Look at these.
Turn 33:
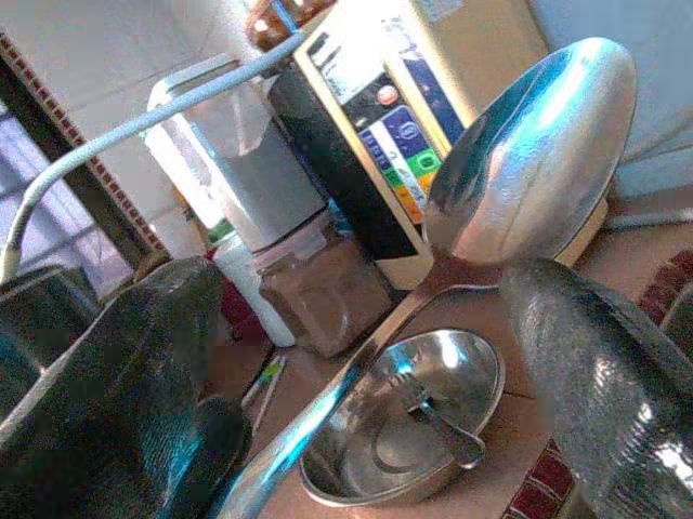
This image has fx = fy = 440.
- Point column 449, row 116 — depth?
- Looks like 12.6 in.
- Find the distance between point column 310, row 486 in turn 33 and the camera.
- 11.3 in.
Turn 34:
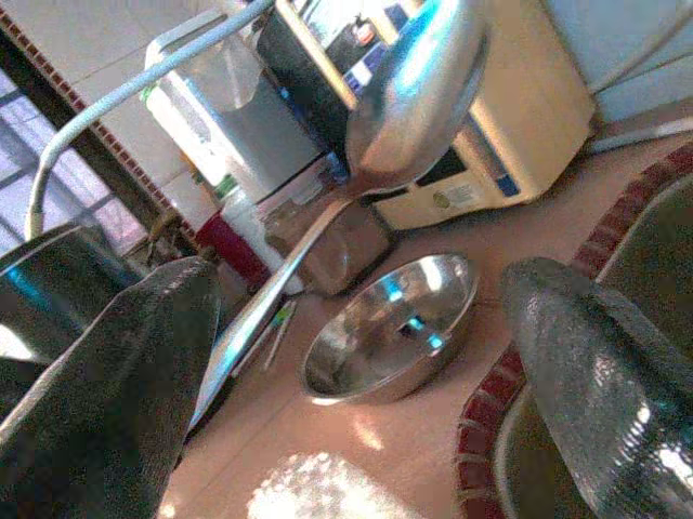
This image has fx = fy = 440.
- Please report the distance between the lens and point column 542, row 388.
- Close to 3.2 in.
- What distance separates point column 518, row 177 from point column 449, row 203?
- Around 3.2 in.
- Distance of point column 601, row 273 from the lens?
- It's roughly 11.7 in from the lens.
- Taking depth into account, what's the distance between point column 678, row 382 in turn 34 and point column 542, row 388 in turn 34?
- 1.0 in or so.
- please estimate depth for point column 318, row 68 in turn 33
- 15.8 in, roughly.
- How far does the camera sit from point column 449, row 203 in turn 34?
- 16.7 in, roughly.
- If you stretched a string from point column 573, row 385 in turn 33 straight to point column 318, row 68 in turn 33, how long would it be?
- It comes to 15.2 in.
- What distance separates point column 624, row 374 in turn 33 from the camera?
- The depth is 2.5 in.
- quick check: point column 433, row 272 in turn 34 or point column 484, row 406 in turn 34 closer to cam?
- Should be point column 484, row 406 in turn 34.
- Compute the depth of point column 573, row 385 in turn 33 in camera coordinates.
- Looks like 2.9 in.
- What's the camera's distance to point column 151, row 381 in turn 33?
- 2.6 in.
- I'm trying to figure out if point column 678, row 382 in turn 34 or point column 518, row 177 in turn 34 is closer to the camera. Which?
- The closer one is point column 678, row 382 in turn 34.
